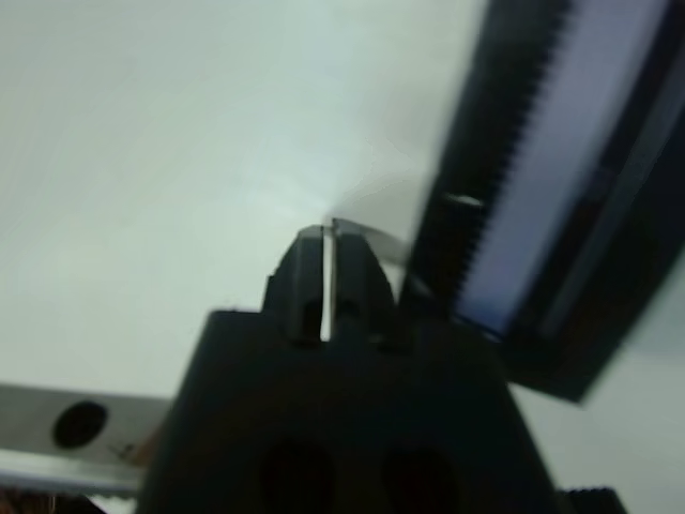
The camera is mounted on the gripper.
Question: which of the spot at <127, 257> and the spot at <138, 142> does the camera see from farther away
(A) the spot at <138, 142>
(B) the spot at <127, 257>
Answer: B

Question: which of the spot at <277, 122> and the spot at <44, 85> does the camera see from farther away
(A) the spot at <44, 85>
(B) the spot at <277, 122>
Answer: A

Question: which of the spot at <40, 40> and the spot at <203, 80> does the camera see from farther away
(A) the spot at <203, 80>
(B) the spot at <40, 40>
Answer: B

Question: What is the Euclidean distance between the spot at <277, 122> and the spot at <138, 142>?
(A) 6.6 centimeters
(B) 13.3 centimeters
(C) 3.3 centimeters
(D) 27.0 centimeters
Answer: A

